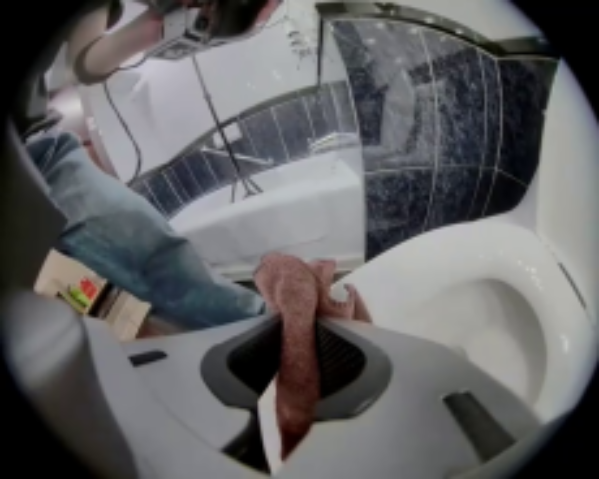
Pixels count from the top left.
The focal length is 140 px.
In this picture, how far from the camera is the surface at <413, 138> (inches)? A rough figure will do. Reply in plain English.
The surface at <413, 138> sits 10 in from the camera.
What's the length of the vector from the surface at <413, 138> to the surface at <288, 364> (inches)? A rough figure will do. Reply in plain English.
The surface at <413, 138> and the surface at <288, 364> sit about 19 in from each other.
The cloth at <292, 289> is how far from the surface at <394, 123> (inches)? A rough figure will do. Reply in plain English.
The real-world distance between the surface at <394, 123> and the cloth at <292, 289> is approximately 17 in.
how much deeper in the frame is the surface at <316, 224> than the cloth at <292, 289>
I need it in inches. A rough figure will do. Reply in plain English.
The depth of the surface at <316, 224> minus the depth of the cloth at <292, 289> comes out to 15 in.
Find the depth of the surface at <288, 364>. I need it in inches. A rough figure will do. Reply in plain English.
The surface at <288, 364> lies at roughly 3 in from the camera.
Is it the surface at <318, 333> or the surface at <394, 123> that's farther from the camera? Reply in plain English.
Between the surface at <318, 333> and the surface at <394, 123>, the greater distance from the camera belongs to the surface at <394, 123>.
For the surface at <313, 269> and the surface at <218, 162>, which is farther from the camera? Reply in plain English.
Between the surface at <313, 269> and the surface at <218, 162>, the one lying at greater depth is the surface at <218, 162>.
